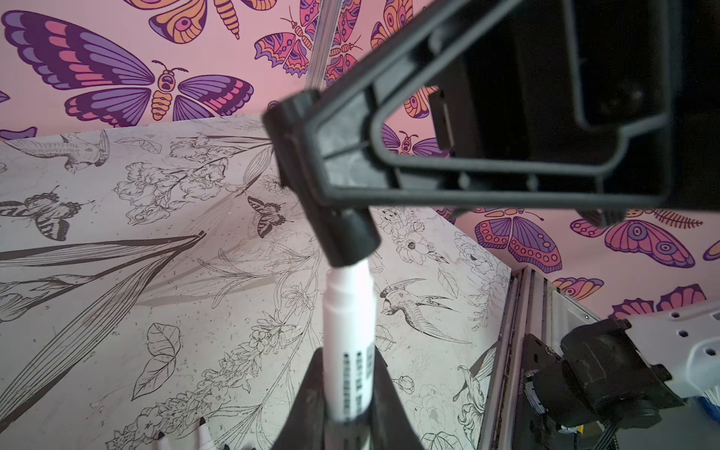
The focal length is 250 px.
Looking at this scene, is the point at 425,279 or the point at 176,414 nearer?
the point at 176,414

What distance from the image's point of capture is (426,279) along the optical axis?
17.97 inches

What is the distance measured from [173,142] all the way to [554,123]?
1.861 ft

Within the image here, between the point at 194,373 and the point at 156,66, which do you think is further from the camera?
the point at 156,66

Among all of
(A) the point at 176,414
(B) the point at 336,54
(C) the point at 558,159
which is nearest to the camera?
(C) the point at 558,159

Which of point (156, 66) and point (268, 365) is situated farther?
point (156, 66)

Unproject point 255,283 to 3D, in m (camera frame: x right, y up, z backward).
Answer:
(-0.121, -0.080, -0.339)

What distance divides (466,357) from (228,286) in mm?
351

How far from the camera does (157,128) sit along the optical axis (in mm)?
484

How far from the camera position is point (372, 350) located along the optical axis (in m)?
0.068

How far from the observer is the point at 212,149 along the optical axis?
0.499 metres

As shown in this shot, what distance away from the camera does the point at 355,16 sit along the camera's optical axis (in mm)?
630

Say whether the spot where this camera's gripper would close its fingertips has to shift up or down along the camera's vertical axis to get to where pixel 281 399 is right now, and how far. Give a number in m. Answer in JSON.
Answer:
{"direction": "down", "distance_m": 0.124}

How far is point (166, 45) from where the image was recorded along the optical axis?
1.475 feet

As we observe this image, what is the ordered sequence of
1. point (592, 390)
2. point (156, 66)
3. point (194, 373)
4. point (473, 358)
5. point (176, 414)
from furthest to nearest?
point (156, 66)
point (473, 358)
point (592, 390)
point (194, 373)
point (176, 414)

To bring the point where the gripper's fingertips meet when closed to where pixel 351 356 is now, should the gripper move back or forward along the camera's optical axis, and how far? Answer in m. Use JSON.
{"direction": "back", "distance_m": 0.031}

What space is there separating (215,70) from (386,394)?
2.125 ft

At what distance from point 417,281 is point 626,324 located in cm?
24.9

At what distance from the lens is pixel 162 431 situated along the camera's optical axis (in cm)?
21.8

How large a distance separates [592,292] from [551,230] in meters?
0.151

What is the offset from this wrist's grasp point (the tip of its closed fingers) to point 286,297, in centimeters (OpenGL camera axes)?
(-7.9, -4.8, -24.7)

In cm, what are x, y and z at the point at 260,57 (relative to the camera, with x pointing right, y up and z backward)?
(-20.2, 35.9, -59.8)

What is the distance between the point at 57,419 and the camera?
0.665 feet

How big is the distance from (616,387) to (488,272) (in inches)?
10.98

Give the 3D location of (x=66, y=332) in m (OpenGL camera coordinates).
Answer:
(-0.265, -0.101, -0.240)

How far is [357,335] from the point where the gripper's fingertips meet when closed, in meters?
0.040

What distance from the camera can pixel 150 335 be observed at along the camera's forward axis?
26.1cm
